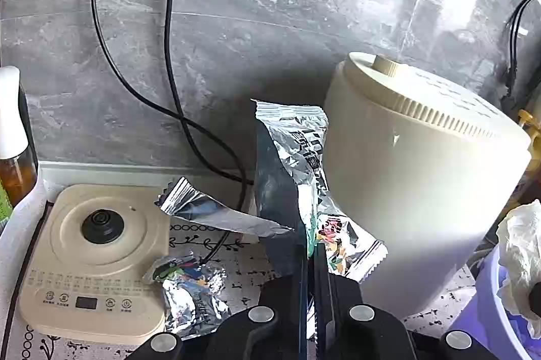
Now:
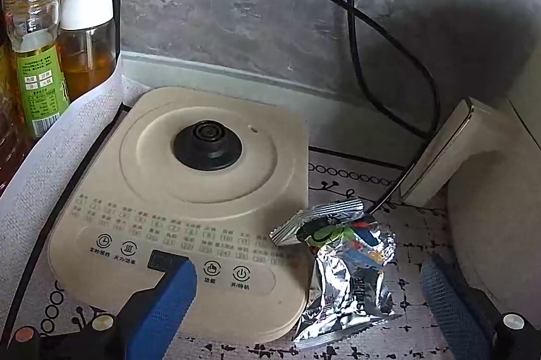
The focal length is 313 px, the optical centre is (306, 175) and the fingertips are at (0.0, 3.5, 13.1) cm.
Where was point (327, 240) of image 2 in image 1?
[166, 277]
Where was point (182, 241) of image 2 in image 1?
[93, 289]
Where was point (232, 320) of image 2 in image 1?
[124, 332]
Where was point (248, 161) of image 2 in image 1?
[128, 233]
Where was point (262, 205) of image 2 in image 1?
[138, 260]
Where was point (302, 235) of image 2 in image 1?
[155, 276]
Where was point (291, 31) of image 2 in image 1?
[146, 132]
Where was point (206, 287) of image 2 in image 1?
[108, 314]
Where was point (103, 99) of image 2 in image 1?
[34, 201]
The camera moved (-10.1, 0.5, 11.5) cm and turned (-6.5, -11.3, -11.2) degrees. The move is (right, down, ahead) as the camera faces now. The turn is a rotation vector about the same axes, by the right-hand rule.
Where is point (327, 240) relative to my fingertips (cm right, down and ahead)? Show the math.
In image 1: (166, 277)
Lens distortion: too large to triangulate
Depth by eye ≈ 17.6 cm
Right of the camera = (x - centre x) × depth / focal length = (327 - 306) × 17.6 / 313 = 1.2 cm
Down from the camera = (y - centre y) × depth / focal length = (240 - 175) × 17.6 / 313 = 3.7 cm
From the fingertips = (right, down, depth) - fingertips = (1.2, 3.7, 17.6) - (0.0, 3.5, 13.1) = (1.2, 0.2, 4.5) cm
Would closing now pinch that exact spot? no
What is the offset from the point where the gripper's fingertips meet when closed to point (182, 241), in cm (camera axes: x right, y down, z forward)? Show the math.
In image 1: (93, 289)
Lens distortion: too large to triangulate
Depth by eye ≈ 18.0 cm
Right of the camera ≈ -7.6 cm
Down from the camera ≈ 4.1 cm
From the fingertips = (right, down, depth) - fingertips = (-7.6, 4.1, 18.0) - (0.0, 3.5, 13.1) = (-7.6, 0.6, 4.9) cm
Would closing now pinch that exact spot? no
